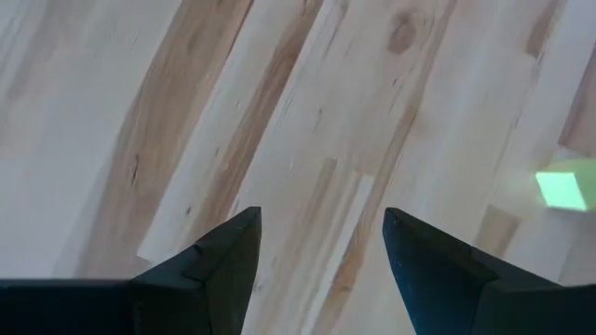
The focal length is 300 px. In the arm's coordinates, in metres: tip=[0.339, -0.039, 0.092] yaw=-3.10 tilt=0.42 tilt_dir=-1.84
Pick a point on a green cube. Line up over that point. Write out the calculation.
Green cube: pixel (562, 189)
Where the gripper would land: (295, 204)
Error right in the image: about 0.203 m
Error up in the image: about 0.010 m
Image right, in the arm's axes = (cos(yaw), sin(yaw)) = (cos(-3.10), sin(-3.10)) = (-0.999, -0.042)
Image up, in the arm's axes = (-sin(yaw), cos(yaw)) = (0.042, -0.999)
Move = error right * image right + error up * image up = 0.203 * (-0.999, -0.042) + 0.010 * (0.042, -0.999) = (-0.202, -0.019) m
Target = tip + move = (0.339, -0.039) + (-0.202, -0.019) = (0.137, -0.058) m
Distance to move = sqrt((-0.202)^2 + (-0.019)^2) = 0.203 m
Lined up before the move (within 0.02 m)? 0.203 >= 0.02, so no
